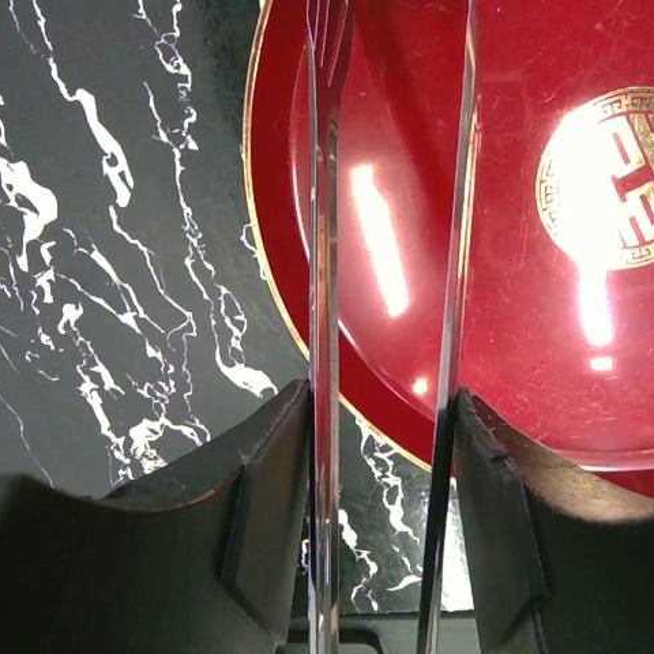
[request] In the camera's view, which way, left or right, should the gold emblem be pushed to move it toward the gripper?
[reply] left
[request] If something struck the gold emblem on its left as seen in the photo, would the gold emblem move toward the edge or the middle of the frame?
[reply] the edge
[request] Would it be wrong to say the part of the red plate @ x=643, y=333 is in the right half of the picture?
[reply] no
